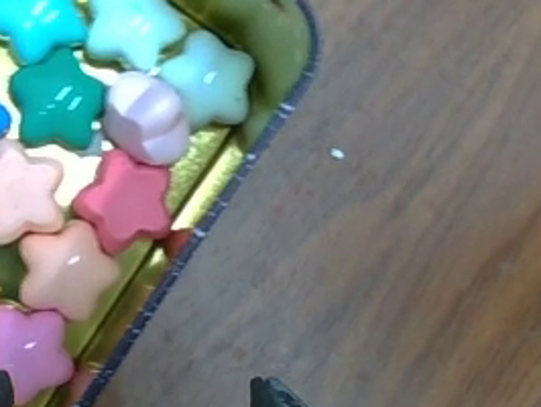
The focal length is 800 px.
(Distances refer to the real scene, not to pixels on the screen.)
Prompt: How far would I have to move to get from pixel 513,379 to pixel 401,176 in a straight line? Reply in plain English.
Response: Around 0.067 m.

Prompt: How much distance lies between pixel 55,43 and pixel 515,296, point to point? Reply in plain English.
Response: 0.143 m or so.

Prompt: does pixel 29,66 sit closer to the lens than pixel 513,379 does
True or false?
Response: True

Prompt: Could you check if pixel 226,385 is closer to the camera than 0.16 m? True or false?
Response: False

